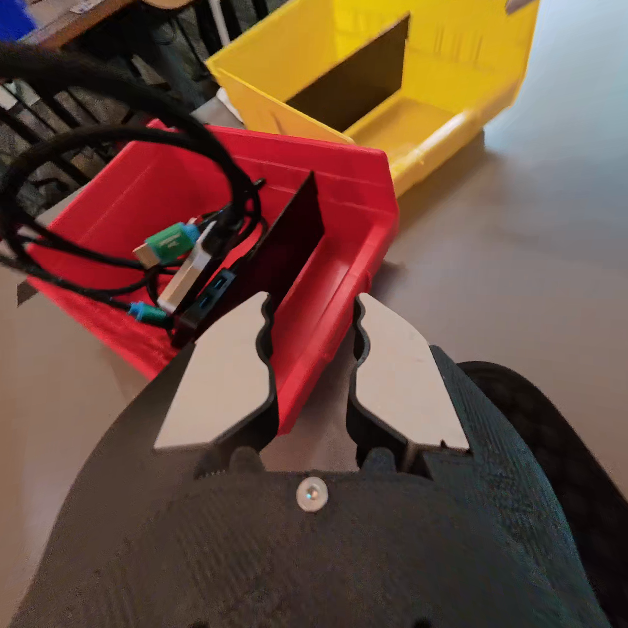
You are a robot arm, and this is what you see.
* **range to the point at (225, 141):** 26 centimeters
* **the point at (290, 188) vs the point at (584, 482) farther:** the point at (290, 188)
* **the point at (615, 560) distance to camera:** 14 centimeters
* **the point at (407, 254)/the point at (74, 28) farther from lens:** the point at (74, 28)
